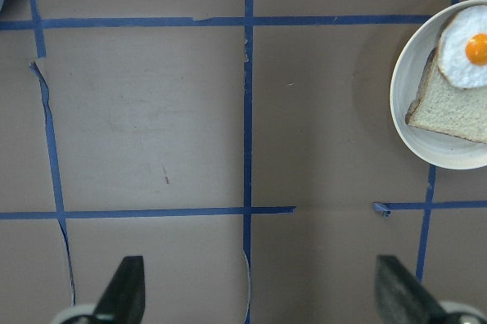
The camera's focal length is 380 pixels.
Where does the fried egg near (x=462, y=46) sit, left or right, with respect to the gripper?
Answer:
right
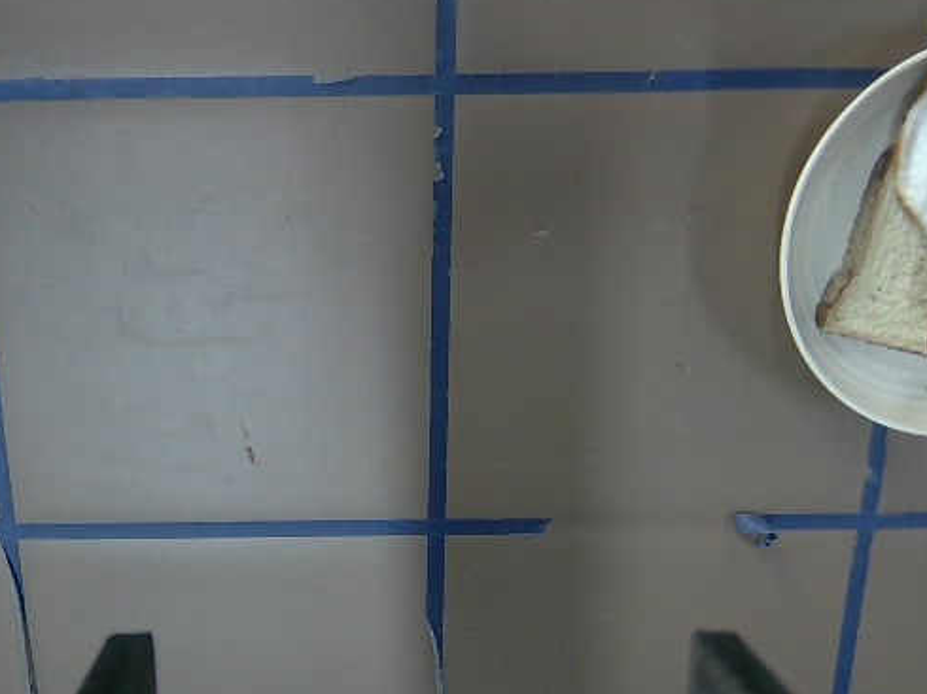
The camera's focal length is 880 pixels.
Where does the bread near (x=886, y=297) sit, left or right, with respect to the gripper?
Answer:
right
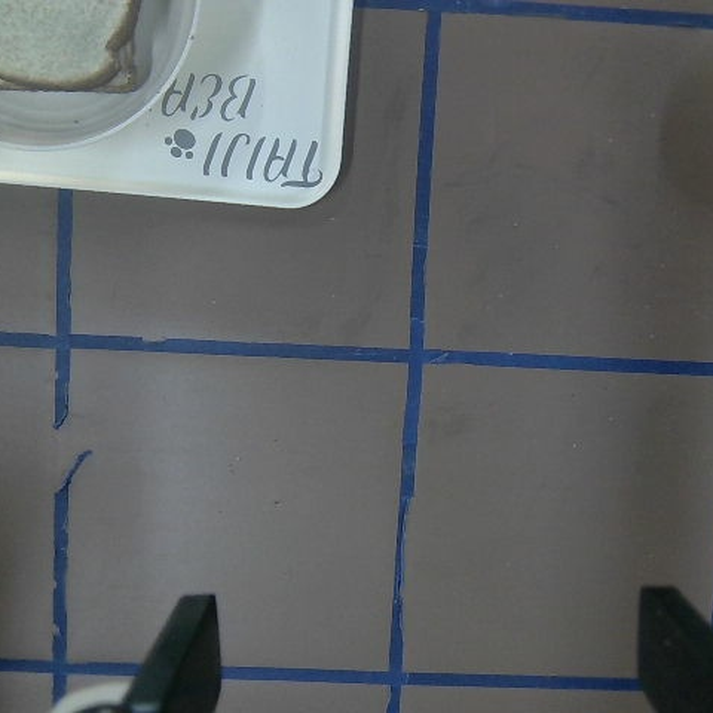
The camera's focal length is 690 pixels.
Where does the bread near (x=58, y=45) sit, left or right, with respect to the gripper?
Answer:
left
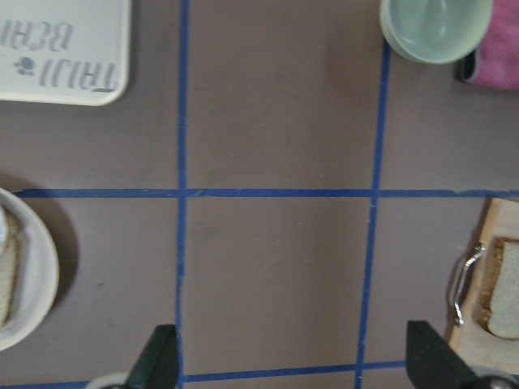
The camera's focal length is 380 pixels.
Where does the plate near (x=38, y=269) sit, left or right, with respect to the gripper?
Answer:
left
